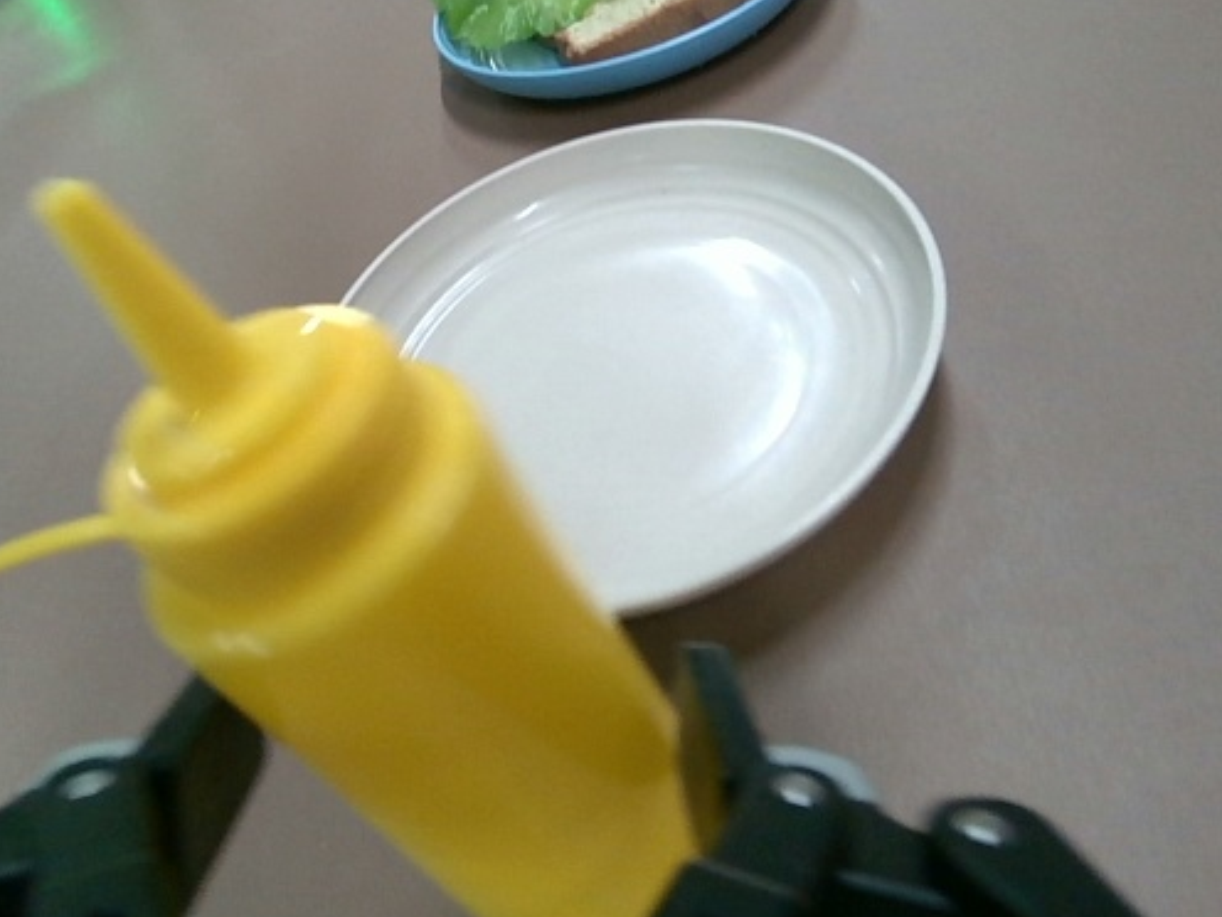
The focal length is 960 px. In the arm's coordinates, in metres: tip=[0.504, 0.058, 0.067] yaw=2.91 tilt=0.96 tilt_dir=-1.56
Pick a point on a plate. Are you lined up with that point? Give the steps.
Plate: at (688, 319)
Spot straight below the gripper: (475, 684)
Offset right in the picture ≈ 0.040 m
Offset up in the picture ≈ 0.147 m
Picture right, in the arm's axes = (cos(yaw), sin(yaw)) = (cos(2.91), sin(2.91)) = (-0.973, 0.230)
Picture up, in the arm's axes = (-sin(yaw), cos(yaw)) = (-0.230, -0.973)
Move = offset right × picture right + offset up × picture up = 0.040 × (-0.973, 0.230) + 0.147 × (-0.230, -0.973) = (-0.073, -0.134) m
New position = tip + move = (0.504, 0.058) + (-0.073, -0.134) = (0.431, -0.076) m
Distance to move = √((-0.073)² + (-0.134)²) = 0.153 m
Lined up (within 0.02 m)? 0.153 ≥ 0.02, so no
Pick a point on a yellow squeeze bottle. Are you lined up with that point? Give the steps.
Yellow squeeze bottle: at (353, 568)
Spot straight below the gripper: (475, 684)
Offset right in the picture ≈ 0.013 m (measured parallel to the ground, though from here the point appears left of the landing spot)
Offset up in the picture ≈ -0.020 m (measured parallel to the ground, though from here the point appears above the landing spot)
Picture right, in the arm's axes = (cos(yaw), sin(yaw)) = (cos(2.91), sin(2.91)) = (-0.973, 0.230)
Picture up, in the arm's axes = (-sin(yaw), cos(yaw)) = (-0.230, -0.973)
Move = offset right × picture right + offset up × picture up = 0.013 × (-0.973, 0.230) + (-0.020) × (-0.230, -0.973) = (-0.008, 0.022) m
New position = tip + move = (0.504, 0.058) + (-0.008, 0.022) = (0.496, 0.080) m
Distance to move = √((-0.008)² + 0.022²) = 0.023 m
Lined up (within 0.02 m)? 0.023 ≥ 0.02, so no
